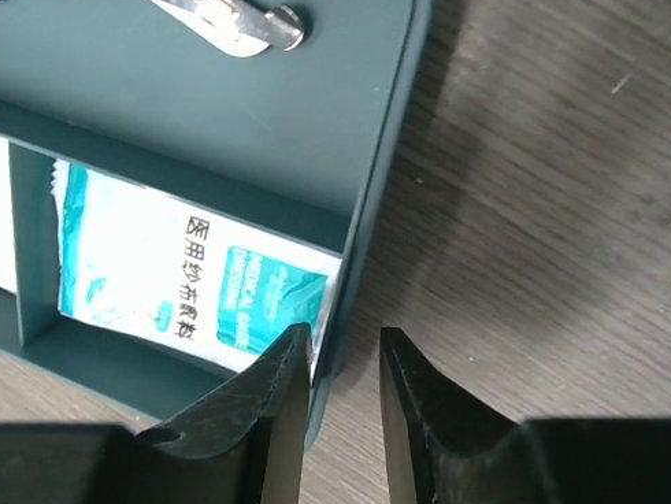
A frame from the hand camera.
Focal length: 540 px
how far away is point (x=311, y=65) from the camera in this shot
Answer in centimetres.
about 14.3 centimetres

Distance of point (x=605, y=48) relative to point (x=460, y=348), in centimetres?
about 8.7 centimetres

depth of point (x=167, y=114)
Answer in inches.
about 6.4 inches

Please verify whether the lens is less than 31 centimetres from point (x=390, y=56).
yes

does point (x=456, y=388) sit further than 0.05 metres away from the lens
yes

